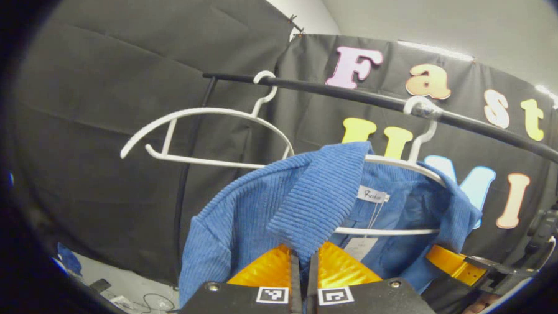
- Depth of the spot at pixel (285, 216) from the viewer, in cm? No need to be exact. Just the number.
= 14
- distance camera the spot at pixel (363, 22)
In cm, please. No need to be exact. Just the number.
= 192
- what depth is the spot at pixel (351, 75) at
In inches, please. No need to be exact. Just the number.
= 37
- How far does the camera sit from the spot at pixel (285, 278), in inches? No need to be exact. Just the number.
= 3
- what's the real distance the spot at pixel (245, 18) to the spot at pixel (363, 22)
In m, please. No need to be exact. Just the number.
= 2.07
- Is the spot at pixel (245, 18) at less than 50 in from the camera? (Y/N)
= Y.
